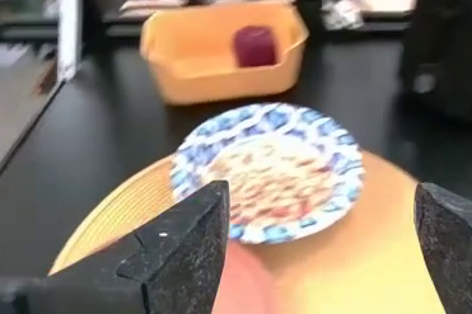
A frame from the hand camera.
Which of the two, the plate @ (260, 120) or the dark red apple @ (253, 38), is closer to the gripper's fingertips right now? The plate
Using the dark red apple @ (253, 38) as the anchor, say whether the yellow tray @ (359, 299) is right or left of it in the image. Right
vertically in the picture, does the dark red apple @ (253, 38) go down or up to reach the yellow tray @ (359, 299)? Down
